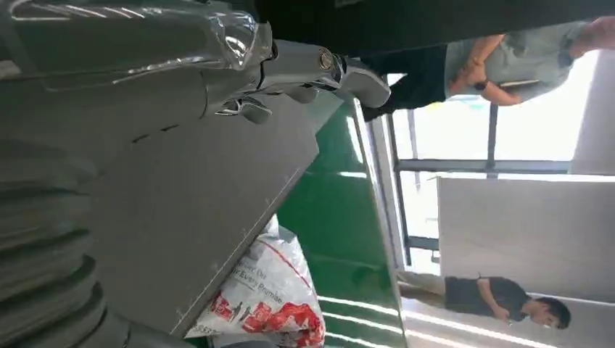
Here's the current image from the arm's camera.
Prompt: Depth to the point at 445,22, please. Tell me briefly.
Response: 274 millimetres.

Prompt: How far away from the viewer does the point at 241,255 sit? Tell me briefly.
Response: Estimated at 357 millimetres.

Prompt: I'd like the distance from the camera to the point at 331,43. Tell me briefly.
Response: The point at 331,43 sits about 320 millimetres away.

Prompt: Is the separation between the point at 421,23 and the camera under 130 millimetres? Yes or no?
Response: no

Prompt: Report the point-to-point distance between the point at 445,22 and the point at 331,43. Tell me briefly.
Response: I'd say 107 millimetres.

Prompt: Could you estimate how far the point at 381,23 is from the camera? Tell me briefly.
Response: 293 millimetres.

